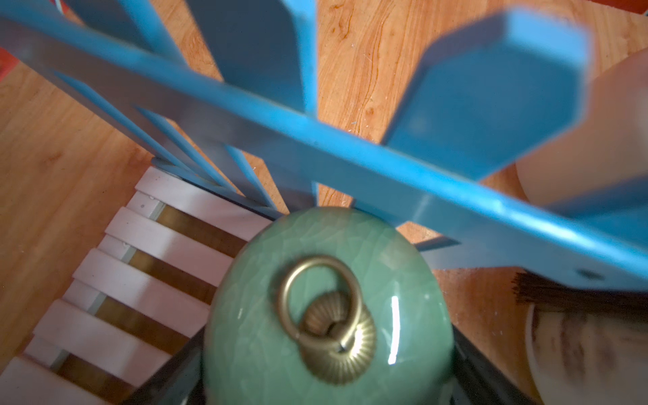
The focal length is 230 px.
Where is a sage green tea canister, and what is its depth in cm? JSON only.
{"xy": [329, 326], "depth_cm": 5.9}
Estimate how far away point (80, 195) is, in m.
0.180
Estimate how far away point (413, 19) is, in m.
0.269
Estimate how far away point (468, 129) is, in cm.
3.8
